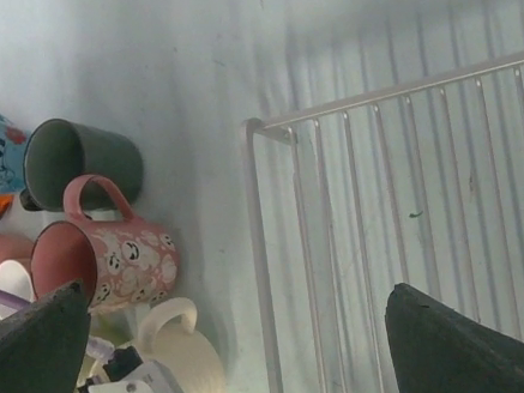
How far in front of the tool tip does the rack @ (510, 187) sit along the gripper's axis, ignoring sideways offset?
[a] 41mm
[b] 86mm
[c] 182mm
[c] 182mm
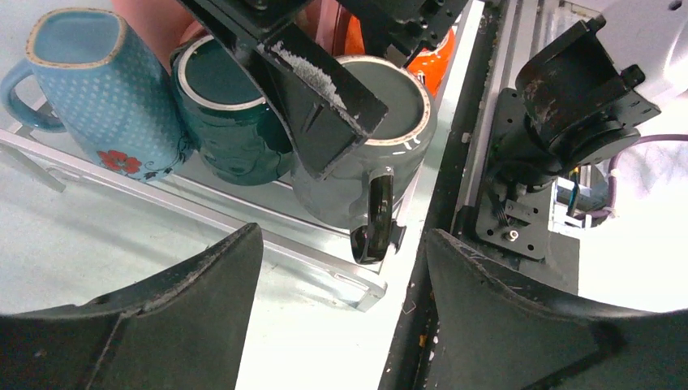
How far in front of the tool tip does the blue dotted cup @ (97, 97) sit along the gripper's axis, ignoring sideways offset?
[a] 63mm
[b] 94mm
[b] 94mm
